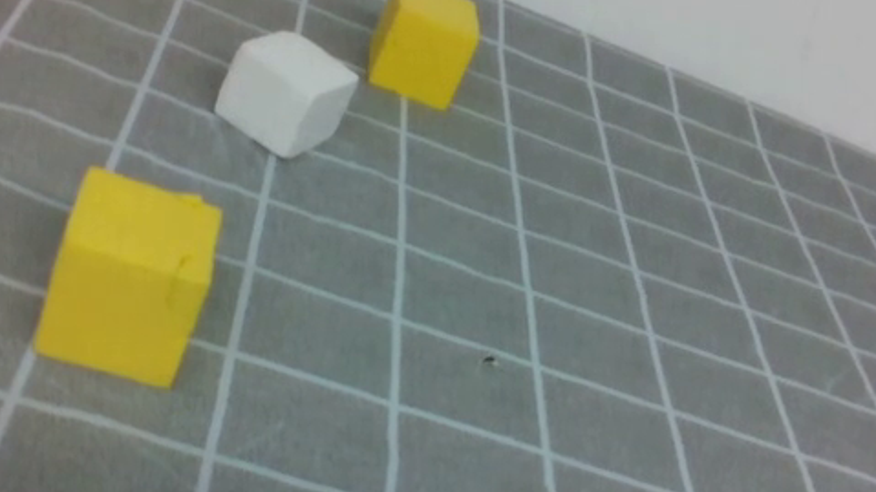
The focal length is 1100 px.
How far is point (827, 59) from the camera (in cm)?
57.0
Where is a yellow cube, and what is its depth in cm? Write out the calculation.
Position in the image: (130, 278)
Opposite edges: (104, 370), (157, 187)
Span in pixels = sqrt((157 - 104)^2 + (370 - 187)^2) = 191 px
True span ≈ 4.7 cm
Distance = focal length * true span / span in pixels = 1100 * 4.7 / 191 = 27.1 cm
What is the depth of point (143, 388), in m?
0.274
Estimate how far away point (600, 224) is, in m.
0.429
